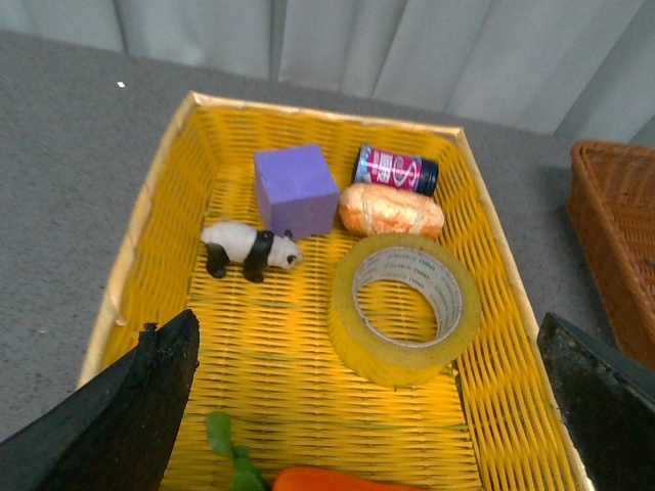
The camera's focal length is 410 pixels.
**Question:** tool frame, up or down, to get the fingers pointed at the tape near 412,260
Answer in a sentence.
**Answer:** You'd move down.

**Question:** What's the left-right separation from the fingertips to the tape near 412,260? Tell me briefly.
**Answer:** 0.060m right, approximately.

